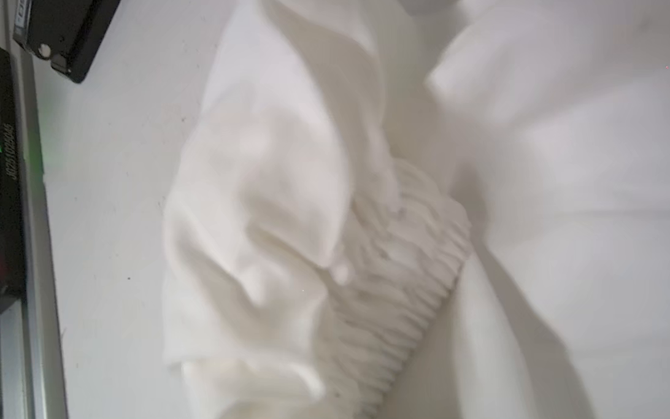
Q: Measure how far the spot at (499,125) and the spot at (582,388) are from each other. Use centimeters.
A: 6.2cm
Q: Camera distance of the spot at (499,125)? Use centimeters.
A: 11.7cm
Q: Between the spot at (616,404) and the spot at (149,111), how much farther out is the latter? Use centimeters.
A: 9.4cm
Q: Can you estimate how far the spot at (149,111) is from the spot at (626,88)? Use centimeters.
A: 17.4cm
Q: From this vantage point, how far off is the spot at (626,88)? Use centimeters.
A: 11.0cm
